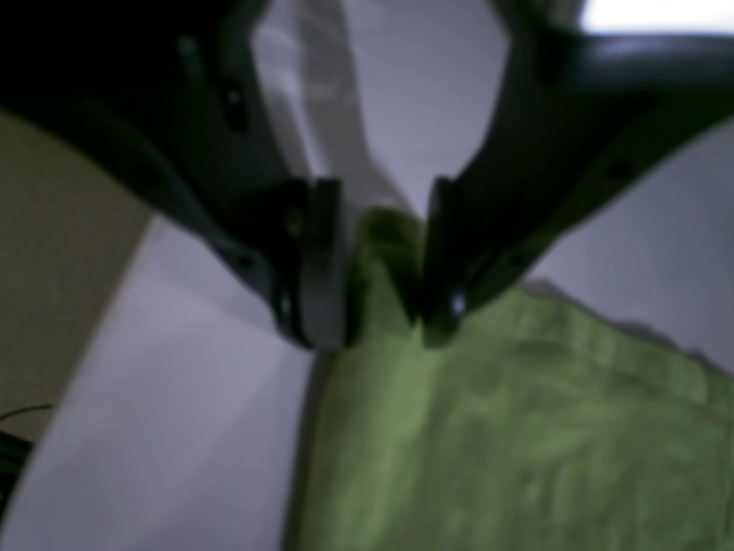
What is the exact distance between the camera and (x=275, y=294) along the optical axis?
0.08 m

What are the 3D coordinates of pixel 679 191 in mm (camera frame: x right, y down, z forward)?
(216, -58, 279)

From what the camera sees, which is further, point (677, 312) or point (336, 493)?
point (677, 312)

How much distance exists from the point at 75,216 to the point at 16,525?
826mm

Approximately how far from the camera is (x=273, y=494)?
0.10 metres

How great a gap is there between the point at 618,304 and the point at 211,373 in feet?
0.62

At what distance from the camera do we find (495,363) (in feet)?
0.45

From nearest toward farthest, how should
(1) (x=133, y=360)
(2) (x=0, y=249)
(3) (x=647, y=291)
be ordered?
1. (1) (x=133, y=360)
2. (3) (x=647, y=291)
3. (2) (x=0, y=249)

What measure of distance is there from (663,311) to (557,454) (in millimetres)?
129

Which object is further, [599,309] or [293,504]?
[599,309]

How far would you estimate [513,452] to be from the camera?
5.04 inches

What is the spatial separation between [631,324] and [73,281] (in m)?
0.81

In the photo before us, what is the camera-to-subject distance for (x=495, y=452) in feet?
0.41

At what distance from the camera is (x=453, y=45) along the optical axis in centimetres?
21.4

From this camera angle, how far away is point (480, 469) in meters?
0.12

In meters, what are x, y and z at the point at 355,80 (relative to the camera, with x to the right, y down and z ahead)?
(-0.005, -0.082, 0.167)

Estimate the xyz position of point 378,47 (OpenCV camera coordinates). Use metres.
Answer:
(0.005, -0.104, 0.183)

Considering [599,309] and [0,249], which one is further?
[0,249]

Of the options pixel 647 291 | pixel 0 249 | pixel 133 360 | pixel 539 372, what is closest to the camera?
pixel 133 360

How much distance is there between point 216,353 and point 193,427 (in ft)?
0.06

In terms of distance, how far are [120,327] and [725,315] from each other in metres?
0.31

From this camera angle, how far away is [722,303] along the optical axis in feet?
0.81

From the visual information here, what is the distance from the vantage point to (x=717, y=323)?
23.5 cm
